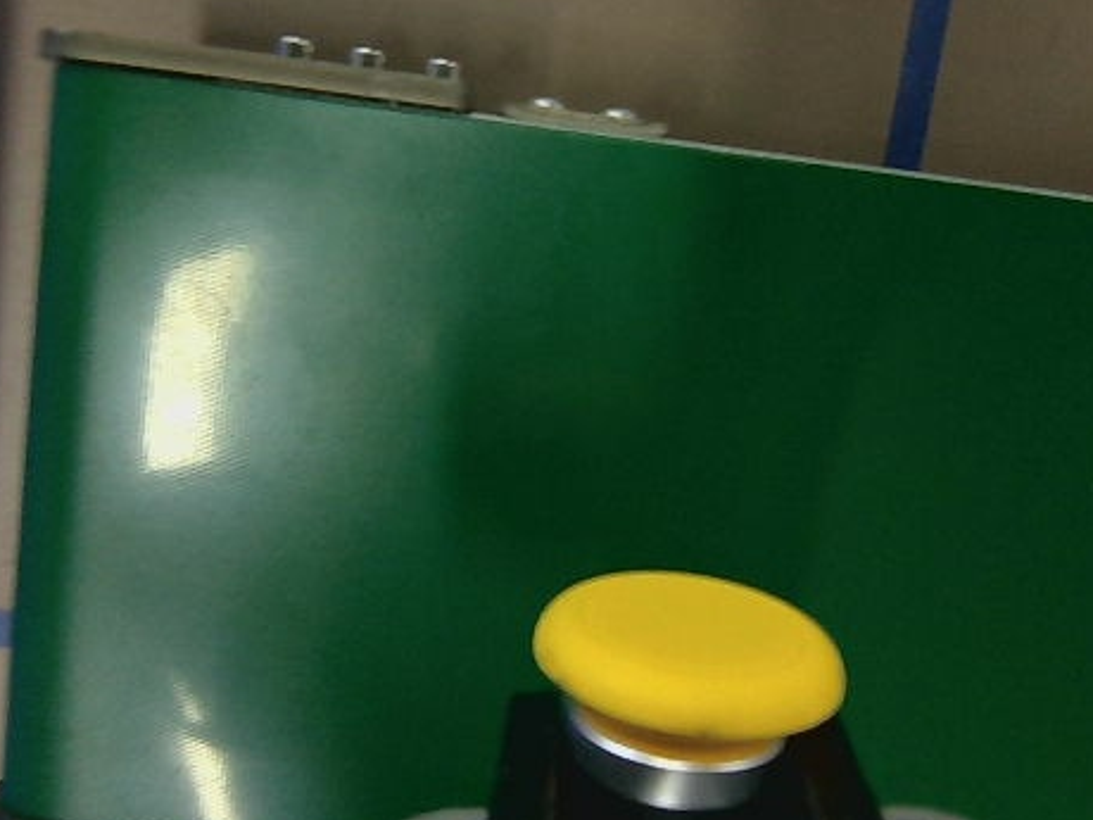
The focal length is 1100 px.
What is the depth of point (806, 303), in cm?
22.5
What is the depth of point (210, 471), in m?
0.217
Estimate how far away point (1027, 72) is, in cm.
29.2
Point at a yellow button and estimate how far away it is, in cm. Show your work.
Position in the image: (695, 666)
Opposite edges: (533, 643), (845, 688)
Span in the image = sqrt((845 - 533)^2 + (688 - 643)^2) = 315 px
Real span ≈ 3.9 cm
Distance = focal length * real span / span in the image = 1100 * 3.9 / 315 = 13.6 cm
